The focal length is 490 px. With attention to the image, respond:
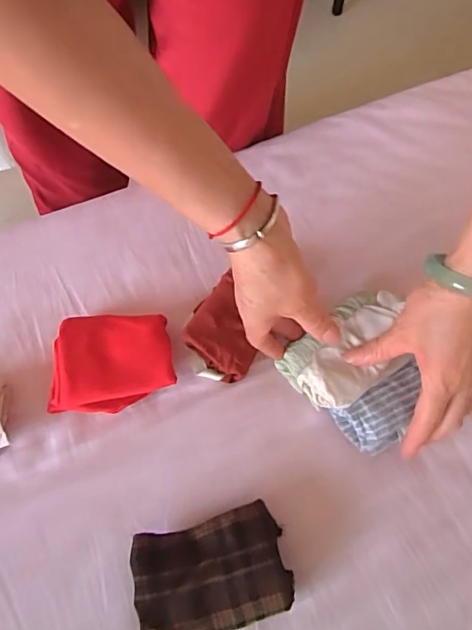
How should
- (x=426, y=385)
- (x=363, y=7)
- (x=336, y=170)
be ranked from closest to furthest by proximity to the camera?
(x=426, y=385) → (x=336, y=170) → (x=363, y=7)

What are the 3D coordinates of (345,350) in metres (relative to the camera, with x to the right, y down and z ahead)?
(0.091, 0.028, 0.399)

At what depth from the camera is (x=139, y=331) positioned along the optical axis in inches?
16.61

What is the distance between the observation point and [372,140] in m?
0.57

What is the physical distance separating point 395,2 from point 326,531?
2122mm

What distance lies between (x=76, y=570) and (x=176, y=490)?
8.8 cm

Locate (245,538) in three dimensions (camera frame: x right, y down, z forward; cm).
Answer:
(0.7, 15.5, 34.6)

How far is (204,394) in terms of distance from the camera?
0.43 m

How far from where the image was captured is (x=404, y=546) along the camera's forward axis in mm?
374

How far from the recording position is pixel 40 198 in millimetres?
827

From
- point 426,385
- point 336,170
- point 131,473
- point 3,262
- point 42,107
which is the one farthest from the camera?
point 336,170

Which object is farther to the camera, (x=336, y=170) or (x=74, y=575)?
(x=336, y=170)

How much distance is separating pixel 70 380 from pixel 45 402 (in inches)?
1.82

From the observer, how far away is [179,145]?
27.9cm

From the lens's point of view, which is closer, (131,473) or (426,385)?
(426,385)

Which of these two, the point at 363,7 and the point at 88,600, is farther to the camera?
the point at 363,7

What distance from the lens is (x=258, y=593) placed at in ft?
1.09

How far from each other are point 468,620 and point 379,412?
155 mm

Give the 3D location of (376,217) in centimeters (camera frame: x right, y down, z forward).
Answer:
(15.5, -10.9, 52.8)

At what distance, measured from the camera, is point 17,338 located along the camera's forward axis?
1.456 feet

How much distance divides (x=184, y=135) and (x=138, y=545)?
11.05 inches

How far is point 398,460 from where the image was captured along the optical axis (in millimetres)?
401

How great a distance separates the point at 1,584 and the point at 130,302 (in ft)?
0.78
